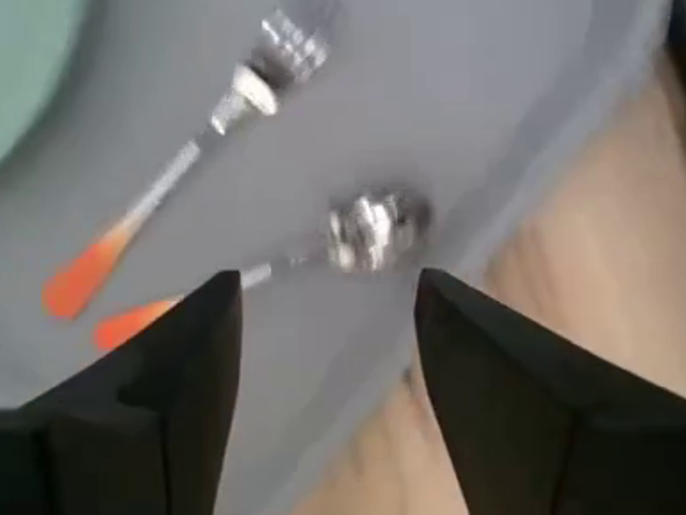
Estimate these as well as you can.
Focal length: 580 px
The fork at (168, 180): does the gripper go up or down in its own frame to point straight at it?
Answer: down
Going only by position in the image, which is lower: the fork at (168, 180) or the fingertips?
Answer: the fingertips
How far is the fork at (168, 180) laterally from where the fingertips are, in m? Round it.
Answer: left 0.06 meters
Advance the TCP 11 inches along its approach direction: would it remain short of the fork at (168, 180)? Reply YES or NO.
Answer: NO
